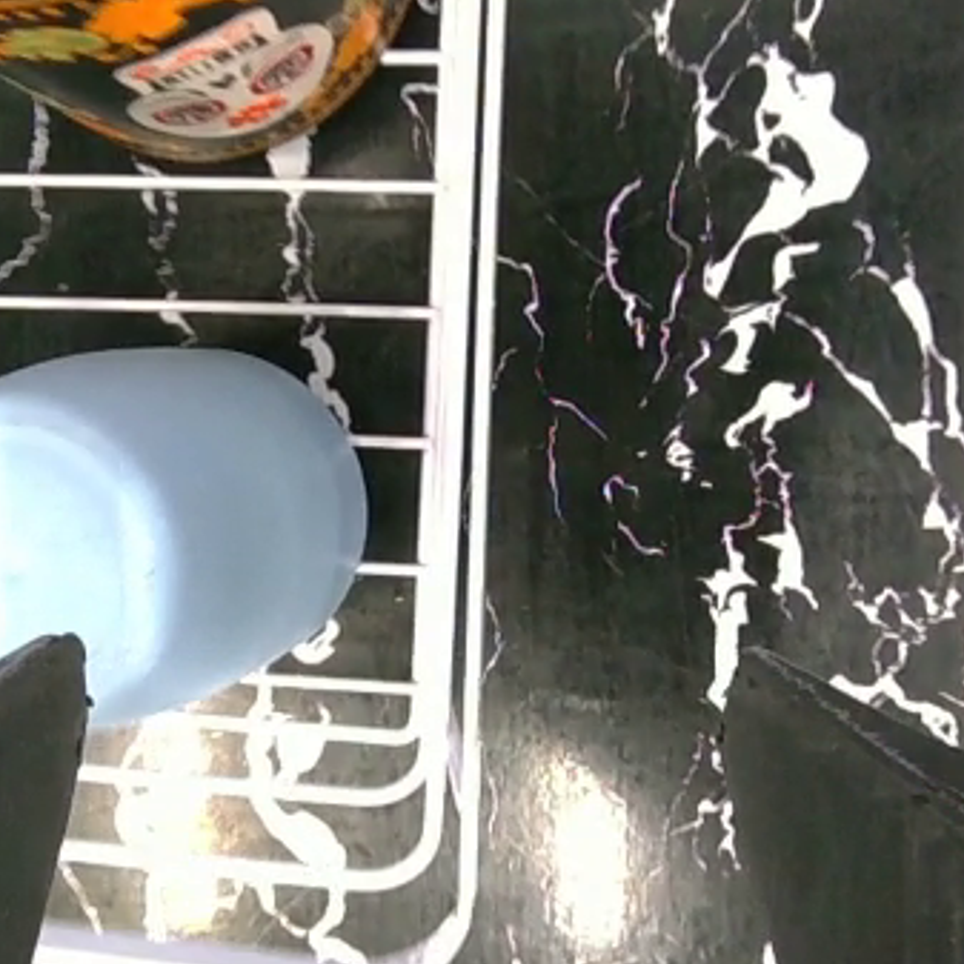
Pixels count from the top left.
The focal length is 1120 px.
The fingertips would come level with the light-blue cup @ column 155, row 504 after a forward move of 3.3 centimeters.
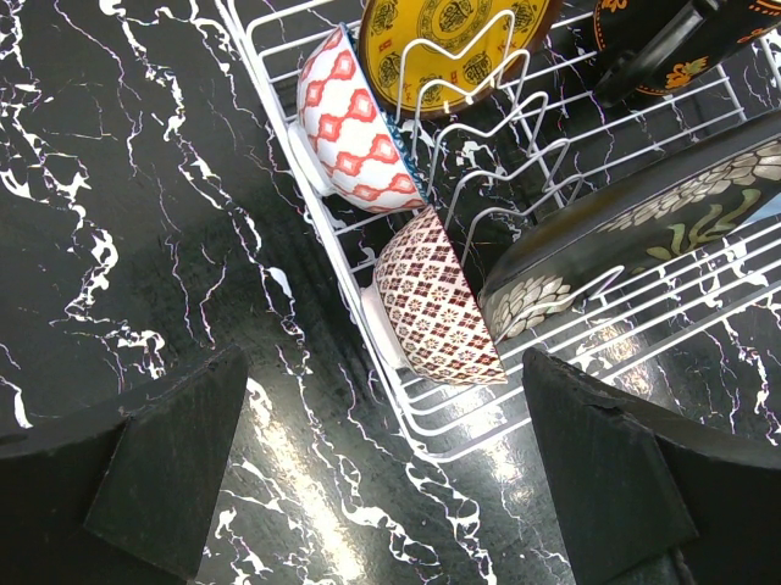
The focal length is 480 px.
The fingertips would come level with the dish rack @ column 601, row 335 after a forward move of 14.9 centimeters.
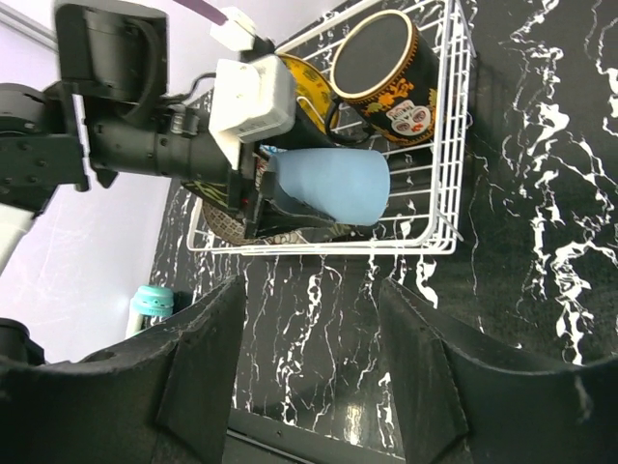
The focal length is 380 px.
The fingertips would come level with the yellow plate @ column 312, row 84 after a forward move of 42.7 centimeters.
